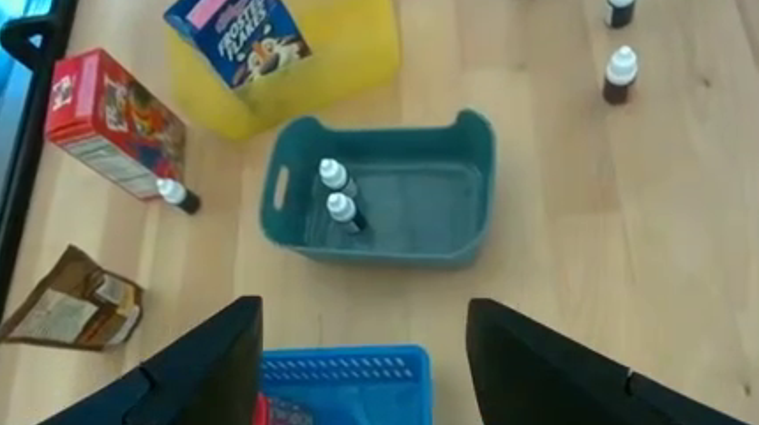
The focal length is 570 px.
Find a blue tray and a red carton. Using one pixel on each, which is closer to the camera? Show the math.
Blue tray: pixel (362, 385), depth ~ 37.9 cm
Red carton: pixel (115, 127), depth ~ 43.1 cm
Compare the depths: 37.9 < 43.1
Answer: blue tray
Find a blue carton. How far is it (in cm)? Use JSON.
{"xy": [228, 14], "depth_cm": 40.5}
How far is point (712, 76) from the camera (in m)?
0.38
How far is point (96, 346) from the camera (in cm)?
45.5
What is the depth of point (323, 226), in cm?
43.8
